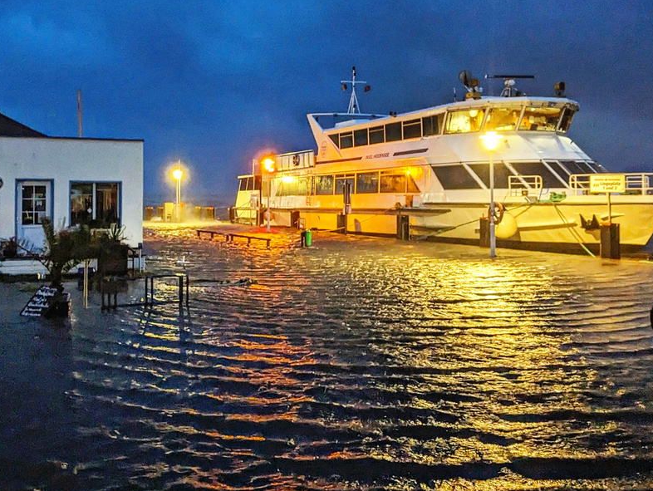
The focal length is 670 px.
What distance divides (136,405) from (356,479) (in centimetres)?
222

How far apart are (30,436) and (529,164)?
72.2 feet

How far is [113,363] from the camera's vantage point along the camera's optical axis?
23.6ft

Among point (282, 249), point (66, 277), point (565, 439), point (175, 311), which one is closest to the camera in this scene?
point (565, 439)

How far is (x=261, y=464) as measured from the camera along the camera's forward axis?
4748 millimetres

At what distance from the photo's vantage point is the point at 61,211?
634 inches

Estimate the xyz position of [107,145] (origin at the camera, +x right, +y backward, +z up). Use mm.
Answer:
(-5569, -16327, 2516)

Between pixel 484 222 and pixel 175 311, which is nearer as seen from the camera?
pixel 175 311

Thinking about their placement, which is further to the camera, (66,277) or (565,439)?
(66,277)

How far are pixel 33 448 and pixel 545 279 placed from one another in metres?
12.5

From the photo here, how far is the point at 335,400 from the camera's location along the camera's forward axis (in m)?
6.19

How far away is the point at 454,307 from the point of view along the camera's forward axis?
1130 centimetres

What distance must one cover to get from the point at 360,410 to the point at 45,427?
260 cm

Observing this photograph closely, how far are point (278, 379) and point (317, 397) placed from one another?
26.4 inches

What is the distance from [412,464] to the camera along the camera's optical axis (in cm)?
484

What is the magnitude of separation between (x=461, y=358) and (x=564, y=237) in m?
16.5

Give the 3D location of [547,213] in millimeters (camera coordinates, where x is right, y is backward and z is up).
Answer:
(7281, -22991, 1100)

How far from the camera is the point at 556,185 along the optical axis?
24.0 metres

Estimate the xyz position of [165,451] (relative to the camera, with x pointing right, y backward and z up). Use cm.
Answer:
(-117, -487, -148)

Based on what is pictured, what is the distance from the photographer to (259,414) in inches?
226

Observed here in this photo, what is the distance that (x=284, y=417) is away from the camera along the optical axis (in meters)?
5.70

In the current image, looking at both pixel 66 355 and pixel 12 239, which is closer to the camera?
pixel 66 355

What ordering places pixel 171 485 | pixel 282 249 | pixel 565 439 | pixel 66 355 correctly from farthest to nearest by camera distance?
pixel 282 249 → pixel 66 355 → pixel 565 439 → pixel 171 485
